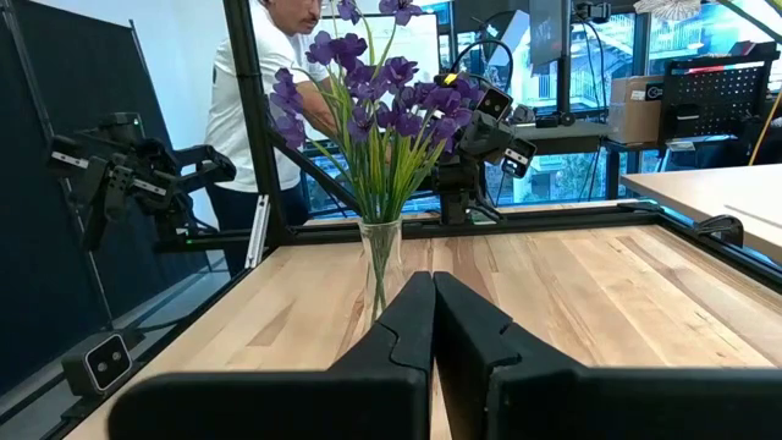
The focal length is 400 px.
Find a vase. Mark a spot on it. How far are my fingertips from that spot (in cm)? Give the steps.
Where the fingertips would meet: at (434, 288), depth ≈ 10.9 cm
Vase: at (381, 236), depth ≈ 39.9 cm
Forward = object depth − fingertip depth = 39.9 − 10.9 = 29.0 cm
Right of the fingertips ≈ -2.5 cm
Down from the fingertips ≈ -0.3 cm
Straight-line distance = √(forward² + right² + down²) = √(29.0² + (-2.5)² + (-0.3)²) = 29.1 cm
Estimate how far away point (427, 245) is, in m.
0.737
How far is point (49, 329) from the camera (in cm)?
187.2
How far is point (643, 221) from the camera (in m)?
0.730
